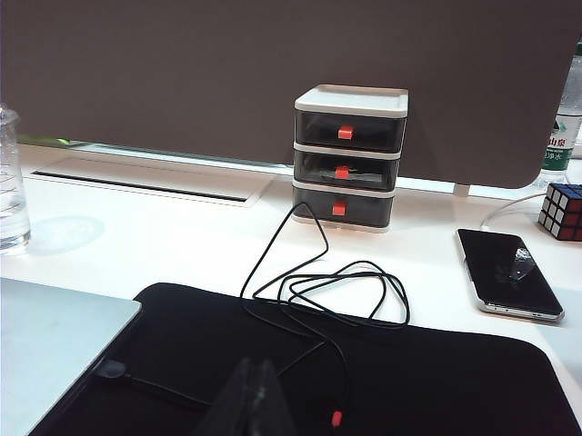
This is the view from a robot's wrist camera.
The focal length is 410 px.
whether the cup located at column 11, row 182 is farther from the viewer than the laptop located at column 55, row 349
yes
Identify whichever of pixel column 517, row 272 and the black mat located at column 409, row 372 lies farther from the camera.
pixel column 517, row 272
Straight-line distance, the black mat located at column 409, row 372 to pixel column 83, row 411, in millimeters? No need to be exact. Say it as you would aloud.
two hundred twenty-six millimetres
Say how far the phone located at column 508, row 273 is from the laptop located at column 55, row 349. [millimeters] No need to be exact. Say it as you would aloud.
four hundred sixteen millimetres
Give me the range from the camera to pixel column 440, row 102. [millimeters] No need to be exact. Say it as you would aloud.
five hundred ninety-seven millimetres
